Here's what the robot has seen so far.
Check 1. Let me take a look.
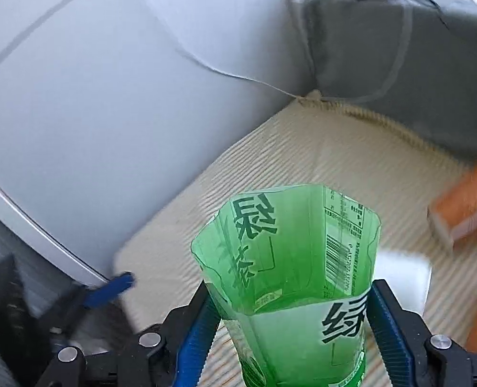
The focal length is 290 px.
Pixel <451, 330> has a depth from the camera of 0.200 meters.
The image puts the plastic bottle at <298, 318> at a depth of 0.078 meters.
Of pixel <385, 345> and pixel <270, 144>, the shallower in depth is pixel <385, 345>.
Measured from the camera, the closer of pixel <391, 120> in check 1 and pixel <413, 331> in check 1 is pixel <413, 331> in check 1.
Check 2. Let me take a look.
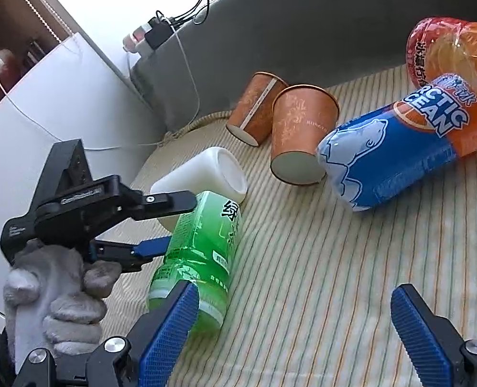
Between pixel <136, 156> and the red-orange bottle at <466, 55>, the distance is 0.705 meters.
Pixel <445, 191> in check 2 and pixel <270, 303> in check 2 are 0.158 meters apart.
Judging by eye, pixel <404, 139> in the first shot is 0.391 meters from the camera.
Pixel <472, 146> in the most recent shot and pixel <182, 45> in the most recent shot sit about 0.512 meters from each other.
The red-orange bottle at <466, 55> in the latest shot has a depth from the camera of 0.154 meters.
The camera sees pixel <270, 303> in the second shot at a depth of 0.215 meters.
